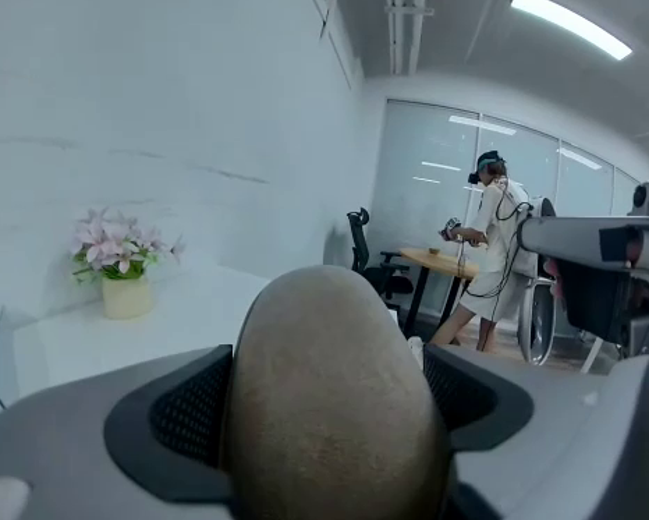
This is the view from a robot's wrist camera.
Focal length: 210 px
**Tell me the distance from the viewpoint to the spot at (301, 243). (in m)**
1.308

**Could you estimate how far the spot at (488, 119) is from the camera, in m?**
1.606

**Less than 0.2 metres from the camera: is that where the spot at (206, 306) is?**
No.

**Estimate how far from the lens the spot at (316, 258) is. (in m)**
1.695

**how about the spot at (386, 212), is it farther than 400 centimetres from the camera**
No.

